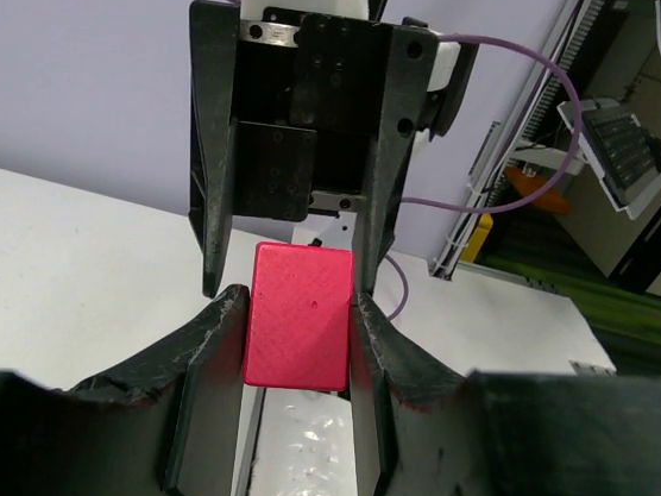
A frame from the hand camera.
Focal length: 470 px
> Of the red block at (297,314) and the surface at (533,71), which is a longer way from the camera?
the surface at (533,71)
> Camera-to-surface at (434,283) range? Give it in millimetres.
about 904mm
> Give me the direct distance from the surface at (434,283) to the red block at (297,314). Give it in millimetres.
about 801mm
